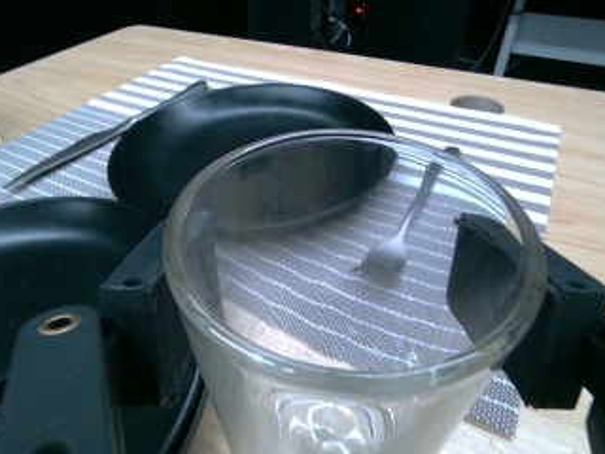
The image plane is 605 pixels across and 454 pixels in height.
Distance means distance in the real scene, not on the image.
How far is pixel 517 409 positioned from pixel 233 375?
0.544 ft

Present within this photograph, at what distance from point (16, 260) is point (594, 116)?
0.474 meters

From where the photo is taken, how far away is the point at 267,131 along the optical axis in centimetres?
35.6

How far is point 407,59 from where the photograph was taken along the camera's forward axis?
176.7 cm

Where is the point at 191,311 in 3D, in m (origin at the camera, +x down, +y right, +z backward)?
(0.013, -0.017, -0.064)

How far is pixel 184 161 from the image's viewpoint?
32.5 centimetres

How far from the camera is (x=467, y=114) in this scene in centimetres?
38.9

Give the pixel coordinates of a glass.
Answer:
(354, 313)

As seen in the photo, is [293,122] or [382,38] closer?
[293,122]

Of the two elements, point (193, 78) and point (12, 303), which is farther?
point (193, 78)

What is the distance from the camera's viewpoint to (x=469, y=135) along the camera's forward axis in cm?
35.8

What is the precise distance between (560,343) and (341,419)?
0.044 meters

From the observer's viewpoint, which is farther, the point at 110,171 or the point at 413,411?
the point at 110,171

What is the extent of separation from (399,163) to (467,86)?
39.0 centimetres

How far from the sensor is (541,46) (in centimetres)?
152.0

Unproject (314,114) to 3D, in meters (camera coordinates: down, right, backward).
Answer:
(-0.100, 0.011, -0.366)

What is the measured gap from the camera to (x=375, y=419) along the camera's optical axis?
0.061m

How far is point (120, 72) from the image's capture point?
0.502m
